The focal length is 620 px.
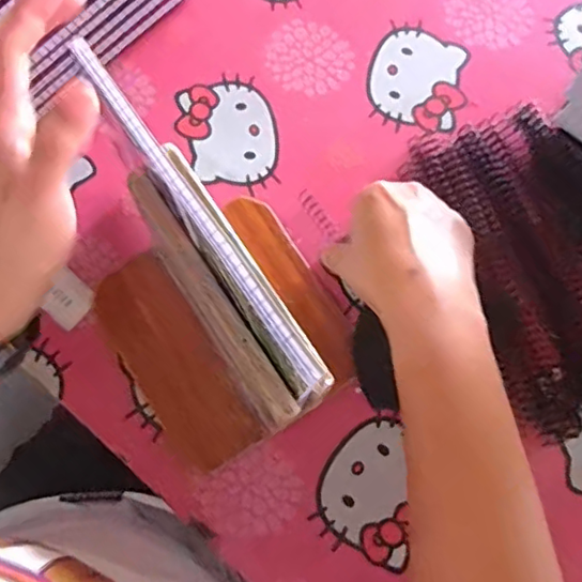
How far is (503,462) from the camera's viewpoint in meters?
0.301

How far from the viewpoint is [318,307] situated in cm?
41.7

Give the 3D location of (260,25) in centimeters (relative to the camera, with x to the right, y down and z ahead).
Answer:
(-2.4, -20.6, 47.8)

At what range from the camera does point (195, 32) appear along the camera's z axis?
472 mm

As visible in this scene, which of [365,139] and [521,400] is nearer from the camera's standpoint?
[521,400]

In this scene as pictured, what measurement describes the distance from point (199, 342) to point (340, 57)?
242mm

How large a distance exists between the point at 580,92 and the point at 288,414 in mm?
278

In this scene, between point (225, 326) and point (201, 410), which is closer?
point (225, 326)

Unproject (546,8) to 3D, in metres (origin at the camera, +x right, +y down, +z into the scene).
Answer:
(0.197, -0.219, 0.486)

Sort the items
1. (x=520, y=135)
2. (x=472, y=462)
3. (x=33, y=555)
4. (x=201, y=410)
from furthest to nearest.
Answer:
(x=520, y=135), (x=201, y=410), (x=472, y=462), (x=33, y=555)

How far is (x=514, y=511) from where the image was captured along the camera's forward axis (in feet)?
0.967

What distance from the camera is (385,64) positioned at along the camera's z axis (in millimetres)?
470

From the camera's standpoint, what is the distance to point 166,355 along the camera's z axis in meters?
0.409

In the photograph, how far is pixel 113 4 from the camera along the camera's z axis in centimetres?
42.5

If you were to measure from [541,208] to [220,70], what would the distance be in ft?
0.827

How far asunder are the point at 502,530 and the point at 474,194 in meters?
0.233

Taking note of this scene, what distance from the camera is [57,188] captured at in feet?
0.848

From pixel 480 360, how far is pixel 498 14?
0.308 metres

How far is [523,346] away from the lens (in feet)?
1.358

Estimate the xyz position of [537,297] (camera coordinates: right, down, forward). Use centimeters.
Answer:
(16.4, 0.5, 42.1)

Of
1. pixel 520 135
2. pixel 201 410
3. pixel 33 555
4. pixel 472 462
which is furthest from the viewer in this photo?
pixel 520 135

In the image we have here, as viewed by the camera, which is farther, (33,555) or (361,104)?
(361,104)

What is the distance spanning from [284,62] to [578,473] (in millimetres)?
348
